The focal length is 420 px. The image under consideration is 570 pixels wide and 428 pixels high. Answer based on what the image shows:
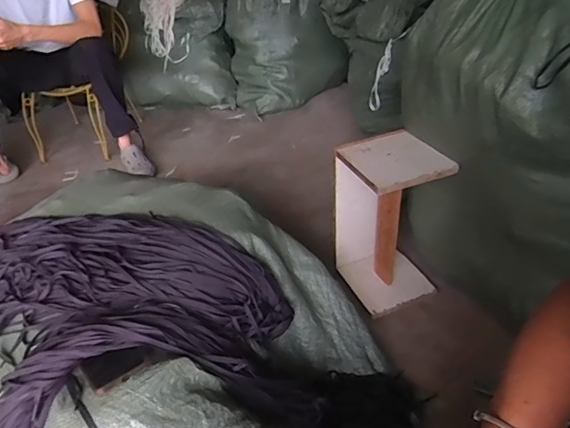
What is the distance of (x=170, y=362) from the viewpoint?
0.62 meters

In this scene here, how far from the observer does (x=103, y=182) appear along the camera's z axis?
112.0 cm

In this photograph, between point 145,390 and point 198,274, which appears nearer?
point 145,390

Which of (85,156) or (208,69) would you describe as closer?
(85,156)

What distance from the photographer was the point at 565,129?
712mm

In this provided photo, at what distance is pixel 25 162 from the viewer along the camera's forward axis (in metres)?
2.12

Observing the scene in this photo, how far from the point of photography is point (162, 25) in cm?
242.2

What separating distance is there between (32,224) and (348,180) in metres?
0.74

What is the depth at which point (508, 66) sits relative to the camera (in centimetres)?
78.9

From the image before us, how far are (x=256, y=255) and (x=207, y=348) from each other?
26.5 centimetres

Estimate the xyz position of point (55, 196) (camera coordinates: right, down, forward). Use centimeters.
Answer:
(-57.1, -4.3, 105.1)

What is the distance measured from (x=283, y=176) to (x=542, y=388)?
1558 millimetres

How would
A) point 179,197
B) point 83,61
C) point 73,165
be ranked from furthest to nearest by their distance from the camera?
point 73,165 > point 83,61 > point 179,197

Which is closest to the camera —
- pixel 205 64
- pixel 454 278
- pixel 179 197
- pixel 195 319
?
pixel 195 319

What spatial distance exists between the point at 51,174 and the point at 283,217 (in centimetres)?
118.4

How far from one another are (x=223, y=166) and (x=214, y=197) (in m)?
1.13

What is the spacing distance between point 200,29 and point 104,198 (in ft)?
5.71

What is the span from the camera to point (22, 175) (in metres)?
2.00

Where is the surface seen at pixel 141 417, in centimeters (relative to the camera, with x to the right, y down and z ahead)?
(-19.0, 26.9, 56.0)

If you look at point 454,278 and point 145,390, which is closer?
point 145,390

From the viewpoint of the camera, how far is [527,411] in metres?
0.39

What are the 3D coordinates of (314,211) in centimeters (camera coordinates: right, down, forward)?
(11.3, -1.1, 162.9)

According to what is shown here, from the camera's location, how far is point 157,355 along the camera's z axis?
0.65 metres
